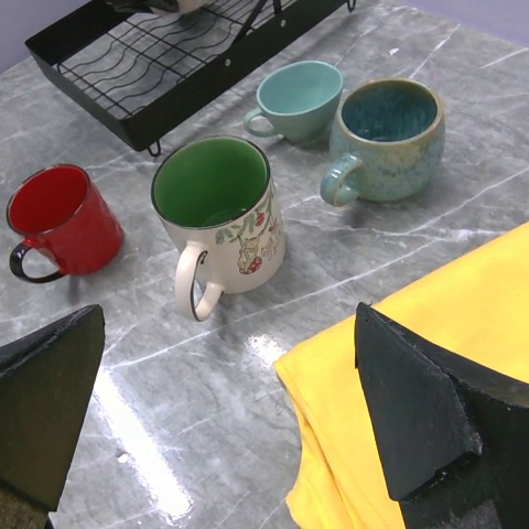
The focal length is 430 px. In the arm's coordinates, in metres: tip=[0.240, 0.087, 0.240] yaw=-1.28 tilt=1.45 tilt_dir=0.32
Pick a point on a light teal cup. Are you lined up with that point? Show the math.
Light teal cup: pixel (298, 96)
Going straight down, the gripper lands at: (294, 443)
Gap right in the image ≈ 0.029 m
Gap up in the image ≈ 0.375 m
Image right, in the arm's axes = (cos(yaw), sin(yaw)) = (cos(-1.28), sin(-1.28)) = (0.287, -0.958)
Image up, in the arm's axes = (-sin(yaw), cos(yaw)) = (0.958, 0.287)
Move = gap right × image right + gap up × image up = 0.029 × (0.287, -0.958) + 0.375 × (0.958, 0.287) = (0.368, 0.080) m
Target = tip + move = (0.240, 0.087) + (0.368, 0.080) = (0.608, 0.167) m
Length of the move = √(0.368² + 0.080²) = 0.377 m
Lined up (within 0.02 m)? 0.377 ≥ 0.02, so no
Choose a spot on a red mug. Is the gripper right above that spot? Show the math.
Red mug: pixel (55, 190)
Going straight down, the gripper lands at: (294, 443)
Gap right in the image ≈ -0.231 m
Gap up in the image ≈ 0.244 m
Image right, in the arm's axes = (cos(yaw), sin(yaw)) = (cos(-1.28), sin(-1.28)) = (0.287, -0.958)
Image up, in the arm's axes = (-sin(yaw), cos(yaw)) = (0.958, 0.287)
Move = gap right × image right + gap up × image up = -0.231 × (0.287, -0.958) + 0.244 × (0.958, 0.287) = (0.167, 0.291) m
Target = tip + move = (0.240, 0.087) + (0.167, 0.291) = (0.407, 0.378) m
Length of the move = √(0.167² + 0.291²) = 0.336 m
Lined up (within 0.02 m)? 0.336 ≥ 0.02, so no
